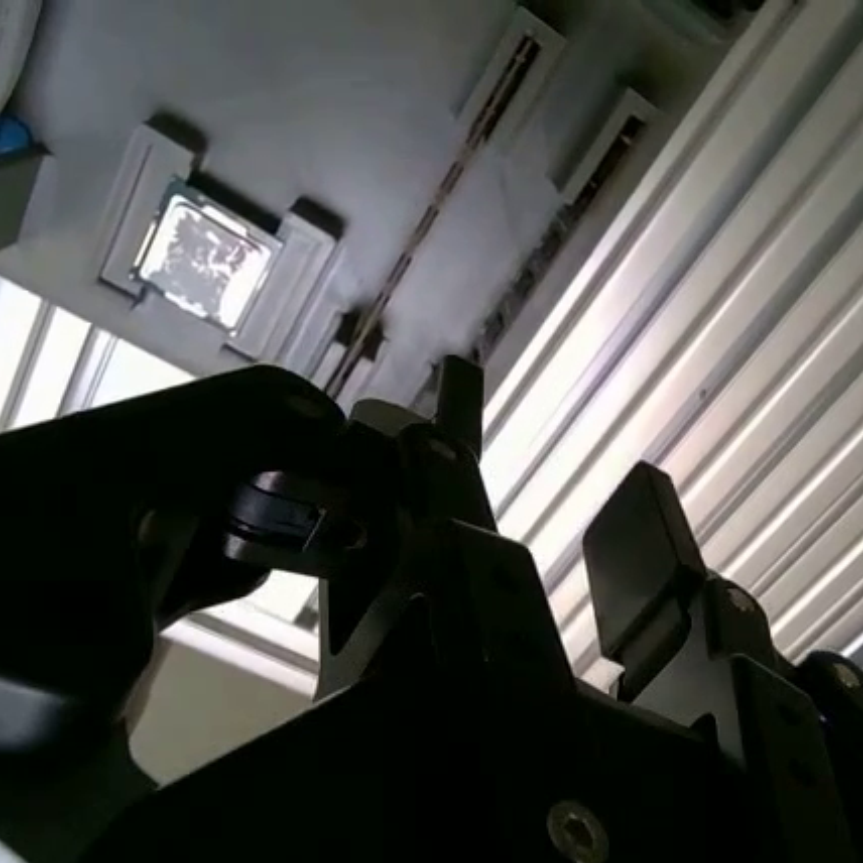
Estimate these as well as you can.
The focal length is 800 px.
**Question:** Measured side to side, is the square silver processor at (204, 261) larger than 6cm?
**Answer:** no

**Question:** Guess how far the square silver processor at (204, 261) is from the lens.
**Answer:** roughly 250mm

